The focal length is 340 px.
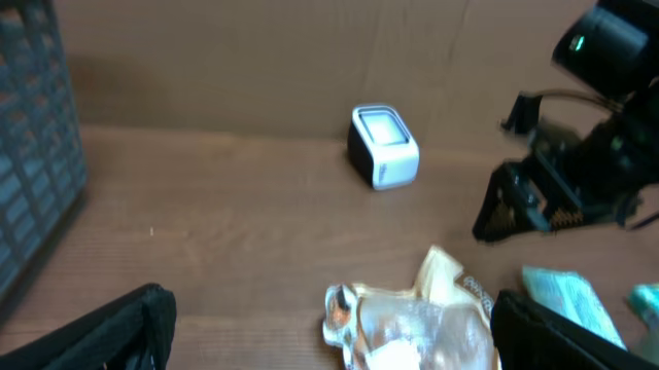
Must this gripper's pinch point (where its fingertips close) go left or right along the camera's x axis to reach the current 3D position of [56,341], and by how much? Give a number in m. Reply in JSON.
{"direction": "left", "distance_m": 0.050}

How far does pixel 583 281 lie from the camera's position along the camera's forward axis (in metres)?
0.407

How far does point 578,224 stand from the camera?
29.8 centimetres

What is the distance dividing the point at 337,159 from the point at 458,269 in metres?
0.289

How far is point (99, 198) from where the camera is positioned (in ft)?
1.442

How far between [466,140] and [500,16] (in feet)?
0.768

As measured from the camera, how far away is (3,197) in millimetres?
267

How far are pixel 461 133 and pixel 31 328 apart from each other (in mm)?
699

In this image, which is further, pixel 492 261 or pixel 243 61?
pixel 243 61

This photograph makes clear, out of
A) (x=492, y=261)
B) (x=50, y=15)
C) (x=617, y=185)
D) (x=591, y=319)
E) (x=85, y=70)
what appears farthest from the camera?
(x=85, y=70)

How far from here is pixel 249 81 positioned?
0.578 metres

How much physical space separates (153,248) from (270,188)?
17.8 cm

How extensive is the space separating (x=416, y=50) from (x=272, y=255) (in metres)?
0.416

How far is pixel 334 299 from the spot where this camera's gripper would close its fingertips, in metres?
0.246

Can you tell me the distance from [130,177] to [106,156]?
70 millimetres

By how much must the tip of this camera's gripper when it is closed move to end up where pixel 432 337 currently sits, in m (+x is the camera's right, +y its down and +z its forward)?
(0.095, 0.108, 0.215)

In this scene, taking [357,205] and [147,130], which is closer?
[357,205]

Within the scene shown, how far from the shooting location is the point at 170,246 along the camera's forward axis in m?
0.397

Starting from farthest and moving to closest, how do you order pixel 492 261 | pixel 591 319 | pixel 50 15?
pixel 492 261, pixel 591 319, pixel 50 15

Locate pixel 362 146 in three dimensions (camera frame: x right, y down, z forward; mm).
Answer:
(50, -63, 535)

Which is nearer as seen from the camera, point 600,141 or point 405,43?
point 600,141

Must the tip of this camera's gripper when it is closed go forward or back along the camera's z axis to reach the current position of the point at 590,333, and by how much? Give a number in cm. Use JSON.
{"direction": "back", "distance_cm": 2.8}

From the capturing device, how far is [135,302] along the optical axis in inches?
3.19

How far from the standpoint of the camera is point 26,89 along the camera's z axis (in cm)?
28.4

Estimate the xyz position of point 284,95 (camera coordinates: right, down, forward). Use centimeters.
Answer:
(-8.4, -16.2, 59.7)

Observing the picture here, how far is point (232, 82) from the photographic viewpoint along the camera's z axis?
57.6cm

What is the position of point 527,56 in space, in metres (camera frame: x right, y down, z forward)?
(0.350, -0.233, 0.593)
